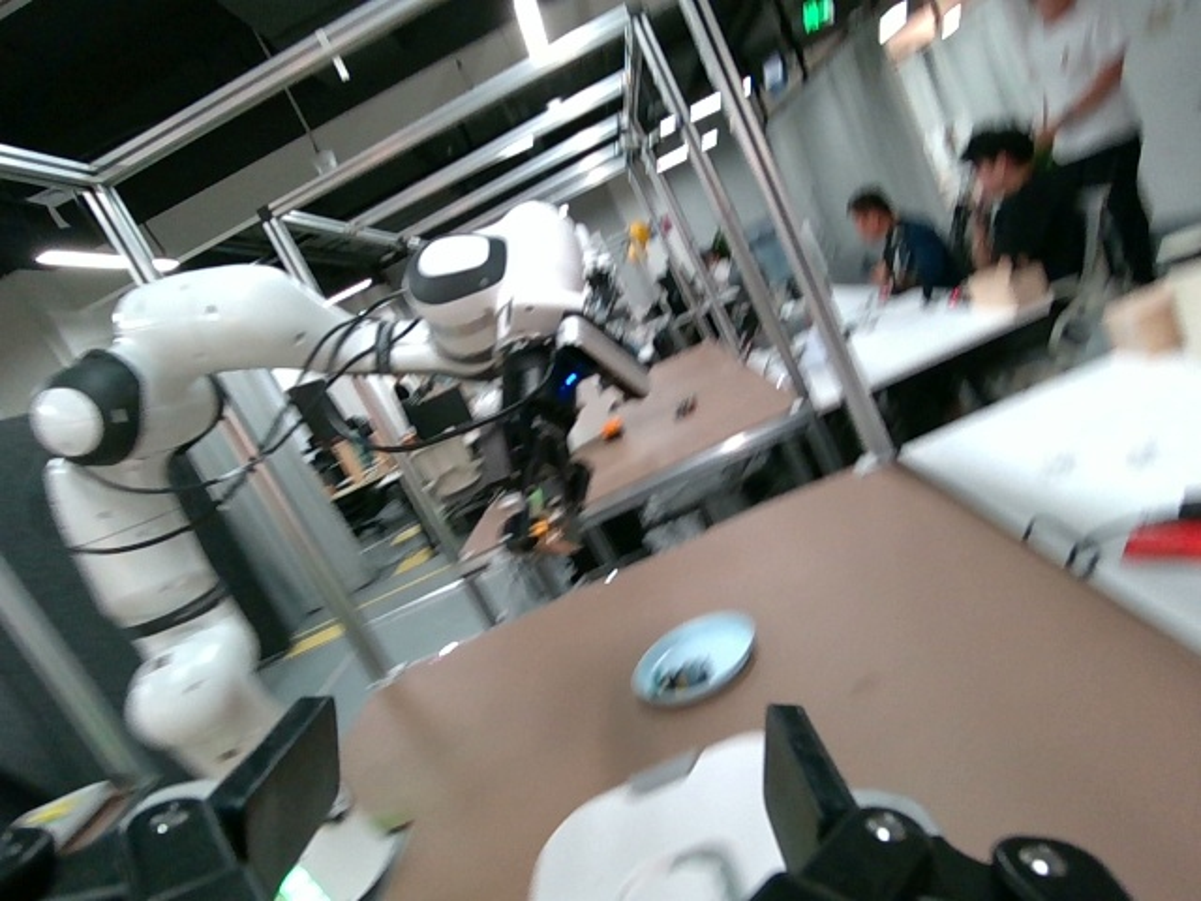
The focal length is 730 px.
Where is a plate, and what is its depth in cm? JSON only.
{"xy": [699, 657], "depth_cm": 104.6}
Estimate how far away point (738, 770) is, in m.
0.578
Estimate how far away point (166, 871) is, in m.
0.096
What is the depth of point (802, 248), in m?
1.381
